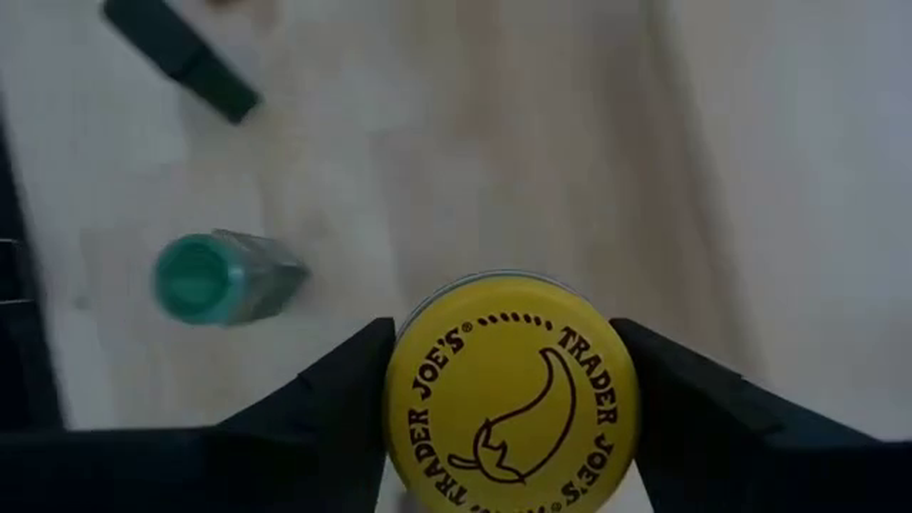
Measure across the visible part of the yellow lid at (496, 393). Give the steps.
Physical size ≈ 4.4 cm
Edges: (386, 393), (637, 393)
Apparent size = 637 - 386 = 251 px
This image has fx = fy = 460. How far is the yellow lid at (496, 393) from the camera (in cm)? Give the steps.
Depth = focal length × physical size / apparent size = 460 × 4.4 / 251 = 8.1 cm
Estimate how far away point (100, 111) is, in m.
0.327
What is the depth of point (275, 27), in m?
0.336
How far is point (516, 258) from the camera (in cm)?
34.1
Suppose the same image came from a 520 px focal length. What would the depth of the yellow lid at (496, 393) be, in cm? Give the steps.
Depth = focal length × physical size / apparent size = 520 × 4.4 / 251 = 9.1 cm
